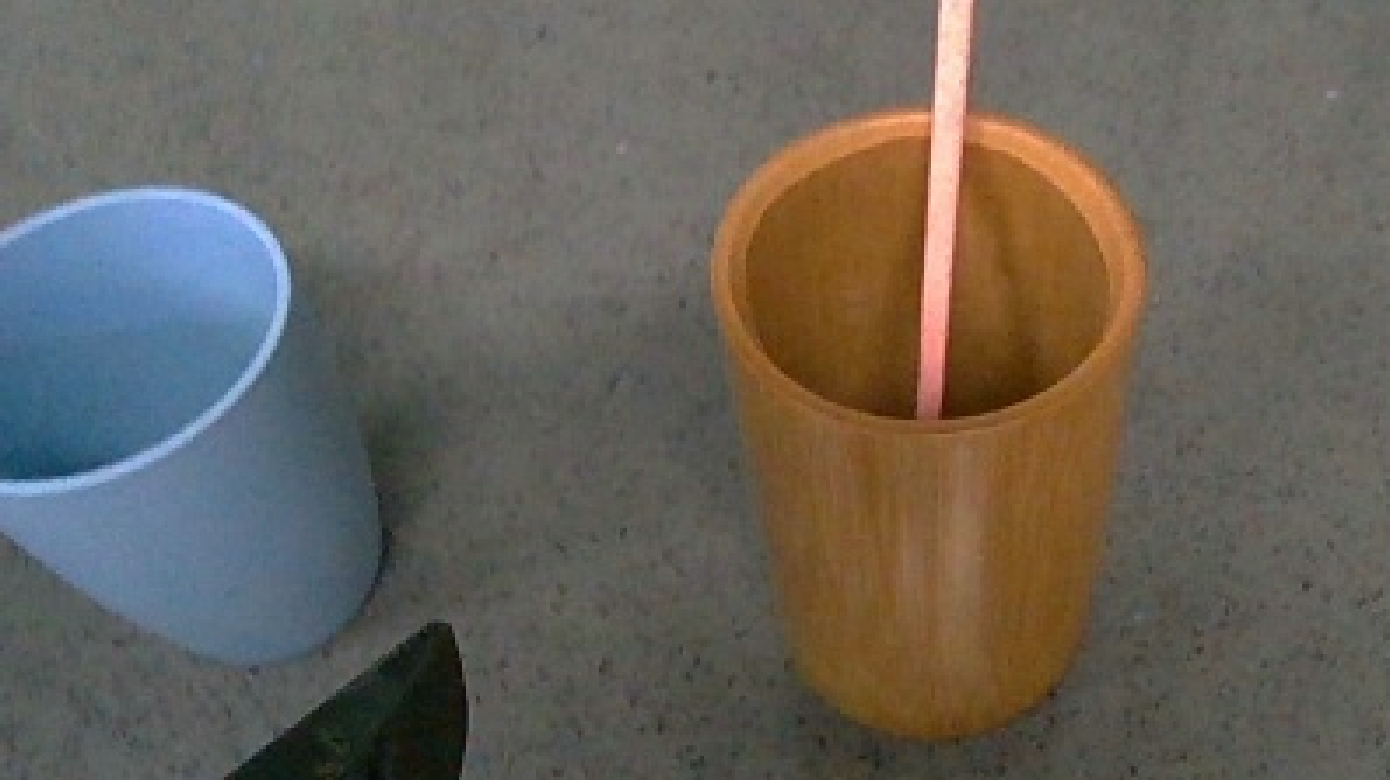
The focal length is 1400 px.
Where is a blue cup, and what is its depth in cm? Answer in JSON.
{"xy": [113, 379], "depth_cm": 31.9}
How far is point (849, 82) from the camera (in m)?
0.475
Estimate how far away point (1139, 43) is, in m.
0.484
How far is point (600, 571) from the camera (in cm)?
35.7
